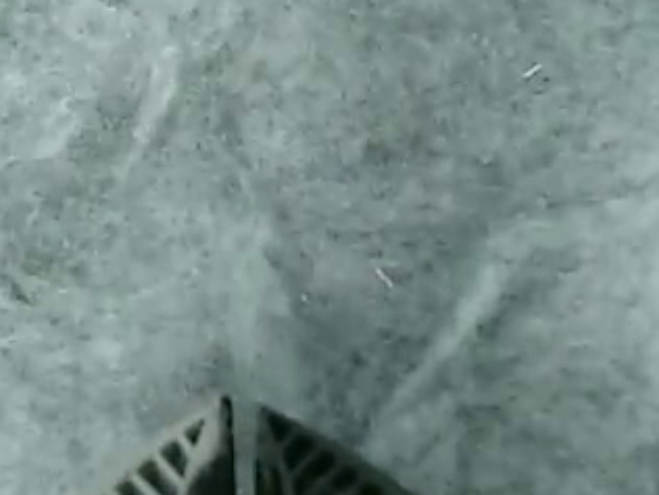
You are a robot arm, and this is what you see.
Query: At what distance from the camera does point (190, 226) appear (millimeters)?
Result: I'd estimate 159 mm.
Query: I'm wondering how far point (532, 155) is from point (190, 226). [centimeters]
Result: Around 5.9 cm, point to point.
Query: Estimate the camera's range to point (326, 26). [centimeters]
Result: The depth is 17.7 cm.
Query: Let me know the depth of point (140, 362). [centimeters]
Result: It's about 15.4 cm away.
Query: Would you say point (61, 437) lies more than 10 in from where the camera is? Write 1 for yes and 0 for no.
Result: 0
